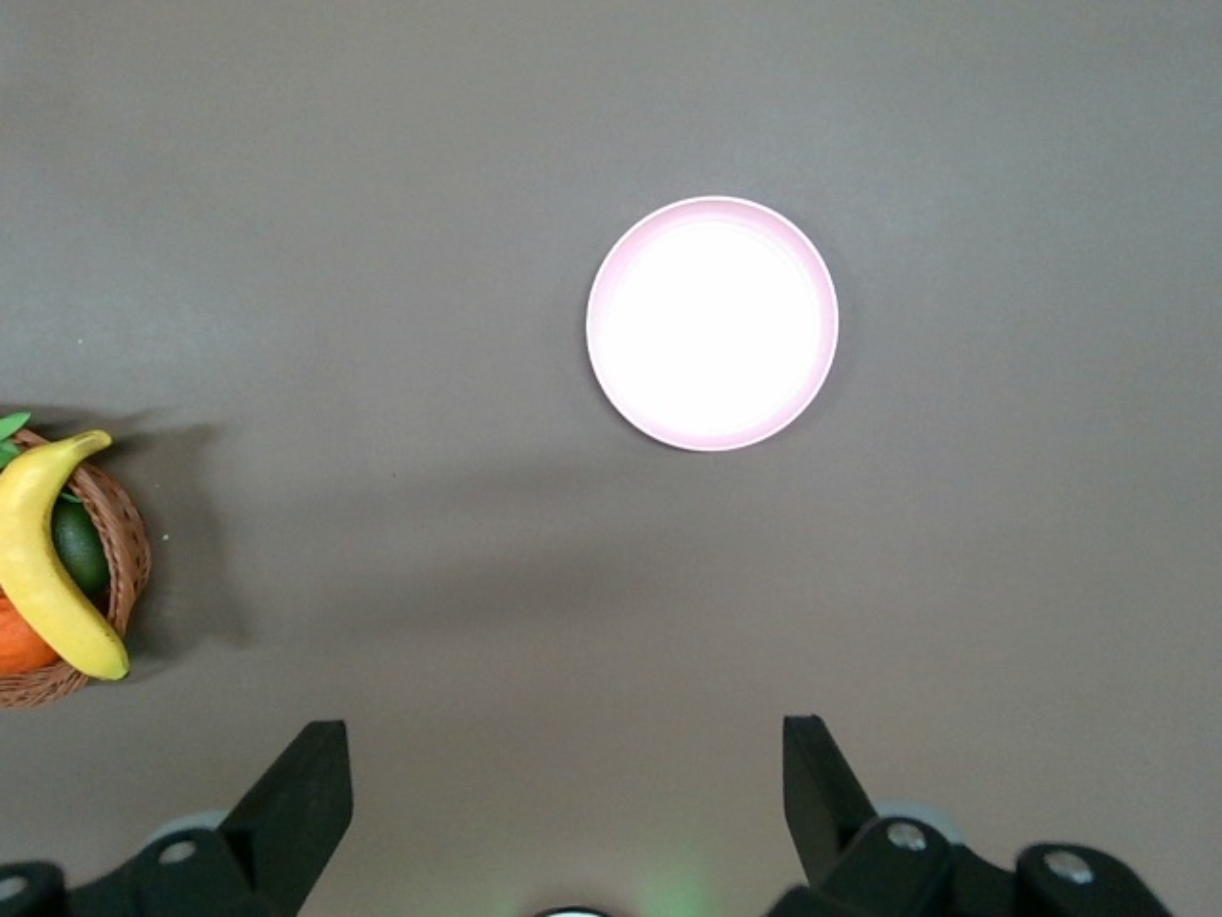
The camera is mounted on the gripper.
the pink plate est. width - 20 centimeters
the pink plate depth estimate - 59 centimeters
